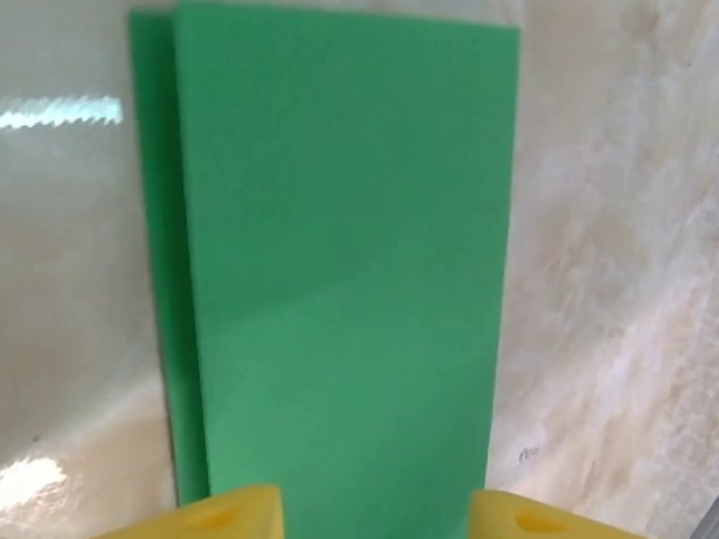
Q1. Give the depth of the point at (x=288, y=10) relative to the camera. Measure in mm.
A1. 101 millimeters

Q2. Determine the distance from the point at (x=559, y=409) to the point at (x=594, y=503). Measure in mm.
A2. 88 millimeters

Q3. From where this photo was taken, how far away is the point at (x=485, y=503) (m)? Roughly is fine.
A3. 0.08 meters

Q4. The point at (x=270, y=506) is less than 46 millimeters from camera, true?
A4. No

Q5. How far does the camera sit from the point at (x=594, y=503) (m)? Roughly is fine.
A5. 0.30 meters

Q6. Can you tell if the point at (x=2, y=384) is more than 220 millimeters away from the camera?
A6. No

